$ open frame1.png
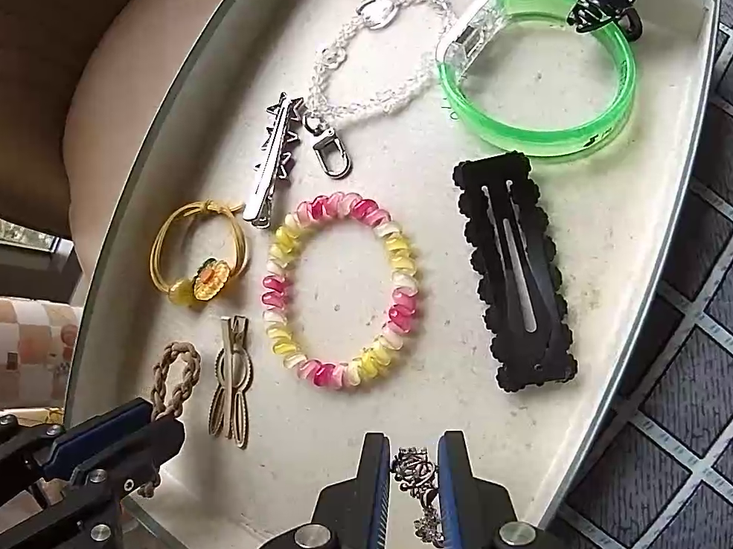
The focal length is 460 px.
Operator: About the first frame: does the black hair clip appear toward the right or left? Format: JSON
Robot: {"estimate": "right"}
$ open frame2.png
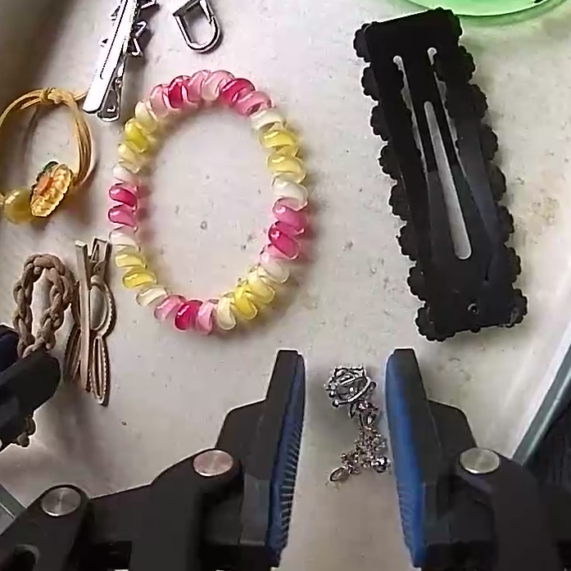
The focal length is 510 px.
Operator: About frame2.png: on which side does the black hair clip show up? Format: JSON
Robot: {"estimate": "right"}
